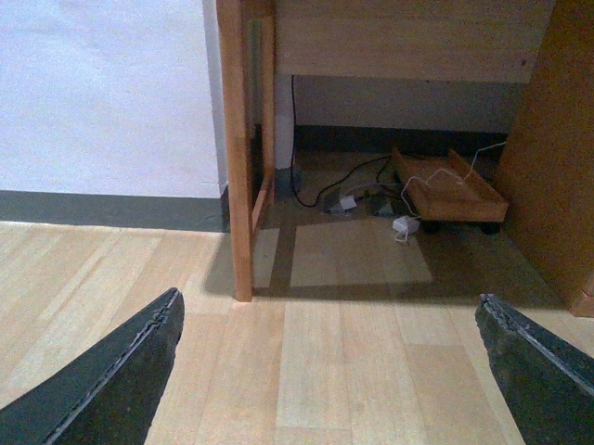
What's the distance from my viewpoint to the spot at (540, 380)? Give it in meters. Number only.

0.078

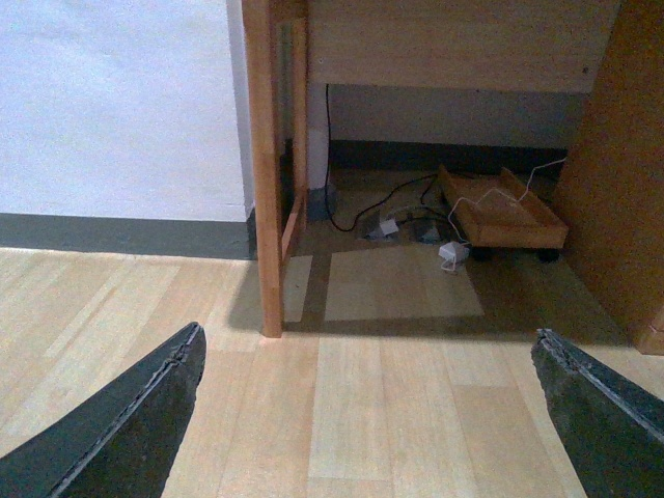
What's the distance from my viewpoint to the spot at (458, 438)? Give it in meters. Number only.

0.652

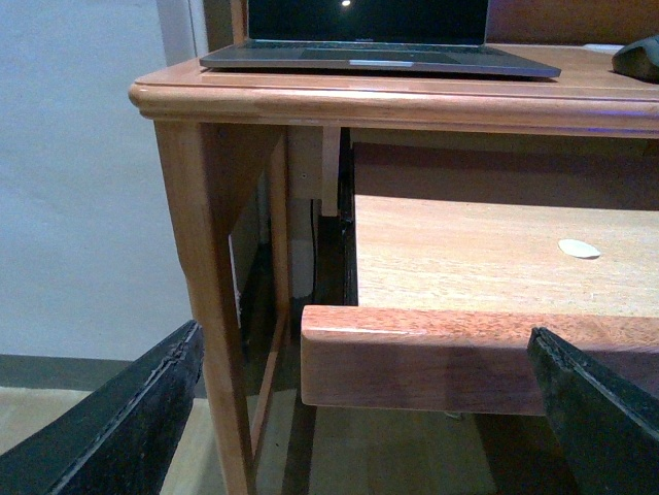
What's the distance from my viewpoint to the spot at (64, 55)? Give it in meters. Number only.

0.555

